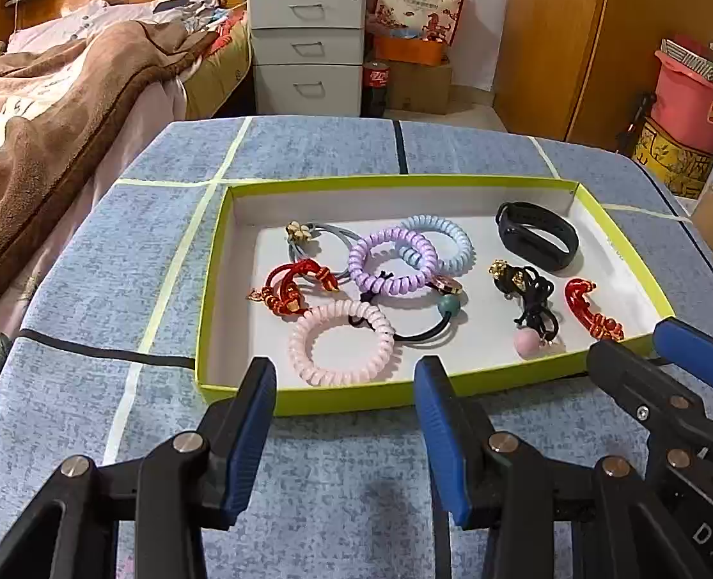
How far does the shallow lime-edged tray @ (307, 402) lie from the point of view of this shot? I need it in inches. 6.6 in
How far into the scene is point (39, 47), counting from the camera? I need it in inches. 39.8 in
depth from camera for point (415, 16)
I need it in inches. 49.9 in
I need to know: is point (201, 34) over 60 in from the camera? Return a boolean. false
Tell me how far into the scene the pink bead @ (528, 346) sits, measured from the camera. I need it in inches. 8.0 in
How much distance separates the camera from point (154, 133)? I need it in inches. 24.4 in
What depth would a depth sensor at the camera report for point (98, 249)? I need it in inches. 9.6 in
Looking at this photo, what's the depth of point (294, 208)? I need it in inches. 10.5 in
